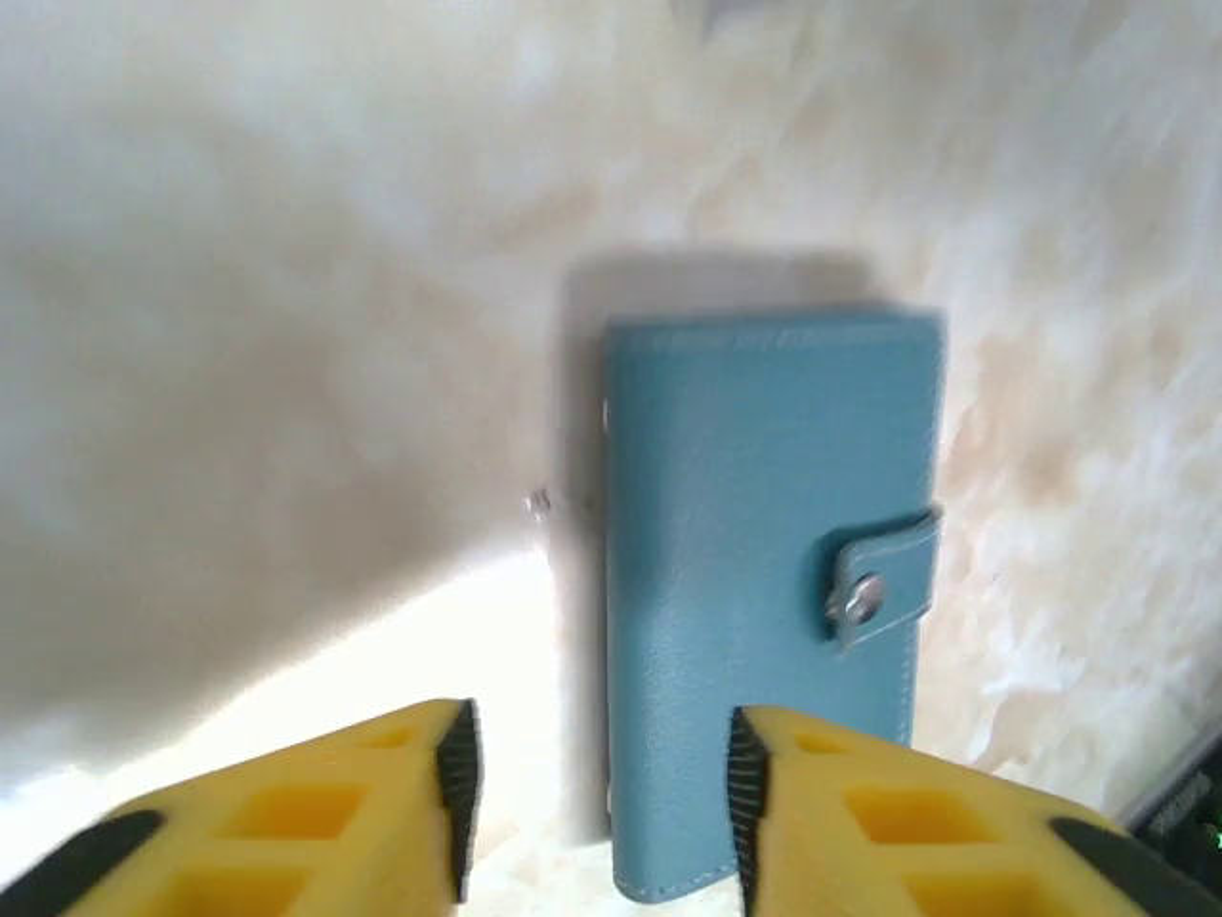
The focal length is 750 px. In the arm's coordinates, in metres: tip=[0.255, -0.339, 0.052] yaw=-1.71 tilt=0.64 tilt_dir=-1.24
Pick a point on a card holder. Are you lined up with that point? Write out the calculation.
Card holder: pixel (770, 575)
Spot straight below the gripper: (476, 635)
Gap right in the picture ≈ 0.049 m
Gap up in the picture ≈ 0.007 m
Picture right, in the arm's axes = (cos(yaw), sin(yaw)) = (cos(-1.71), sin(-1.71)) = (-0.139, -0.990)
Picture up, in the arm's axes = (-sin(yaw), cos(yaw)) = (0.990, -0.139)
Move = gap right × picture right + gap up × picture up = 0.049 × (-0.139, -0.990) + 0.007 × (0.990, -0.139) = (0.000, -0.049) m
New position = tip + move = (0.255, -0.339) + (0.000, -0.049) = (0.255, -0.388) m
Length of the move = √(0.000² + (-0.049)²) = 0.049 m
Lined up (within 0.02 m)? 0.049 ≥ 0.02, so no
